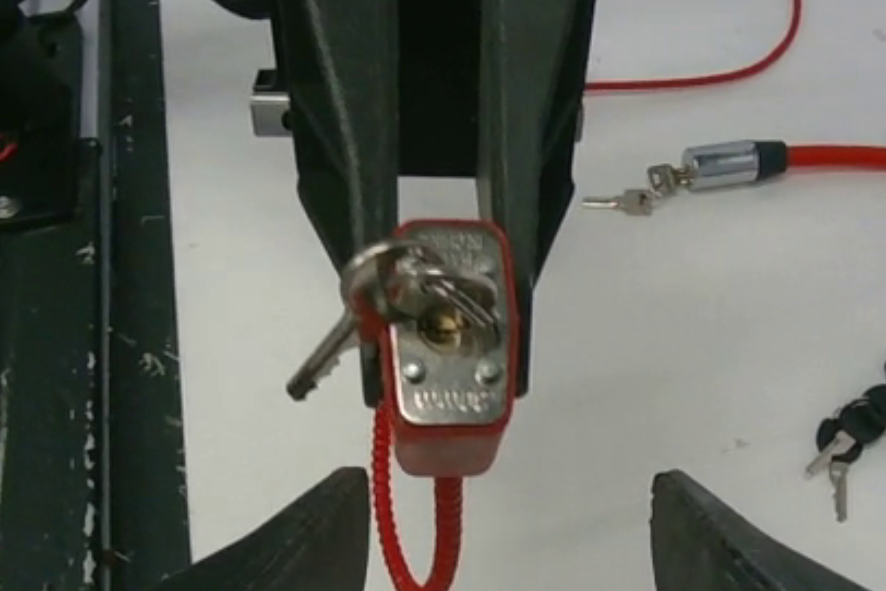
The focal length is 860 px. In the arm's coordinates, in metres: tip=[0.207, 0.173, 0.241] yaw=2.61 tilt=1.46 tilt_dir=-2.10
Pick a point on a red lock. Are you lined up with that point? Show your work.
Red lock: pixel (446, 365)
Going straight down, the gripper lands at: (510, 491)
Gap right in the image ≈ -0.009 m
Gap up in the image ≈ -0.001 m
Image right, in the arm's axes = (cos(yaw), sin(yaw)) = (cos(2.61), sin(2.61)) = (-0.862, 0.507)
Image up, in the arm's axes = (-sin(yaw), cos(yaw)) = (-0.507, -0.862)
Move = gap right × image right + gap up × image up = -0.009 × (-0.862, 0.507) + (-0.001) × (-0.507, -0.862) = (0.008, -0.004) m
Goal = tip + move = (0.207, 0.173) + (0.008, -0.004) = (0.215, 0.169) m
Length of the move = √(0.008² + (-0.004)²) = 0.009 m
Lined up (within 0.02 m)? 0.009 < 0.02, so yes
